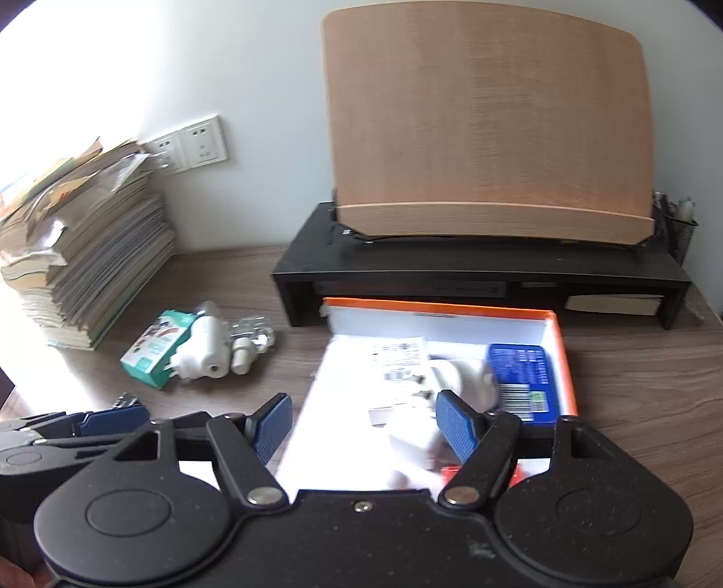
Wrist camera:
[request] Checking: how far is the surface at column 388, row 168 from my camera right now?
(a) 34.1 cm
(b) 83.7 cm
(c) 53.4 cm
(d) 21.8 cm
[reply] (a)
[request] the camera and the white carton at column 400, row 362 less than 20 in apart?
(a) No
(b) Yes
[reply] (b)
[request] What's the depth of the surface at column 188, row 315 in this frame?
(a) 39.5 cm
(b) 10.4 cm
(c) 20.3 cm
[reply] (a)
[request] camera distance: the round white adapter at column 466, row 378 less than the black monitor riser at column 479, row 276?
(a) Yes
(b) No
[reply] (a)
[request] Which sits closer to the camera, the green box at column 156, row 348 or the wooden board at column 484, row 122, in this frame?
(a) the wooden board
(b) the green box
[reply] (a)
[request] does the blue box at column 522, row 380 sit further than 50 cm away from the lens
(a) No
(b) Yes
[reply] (a)
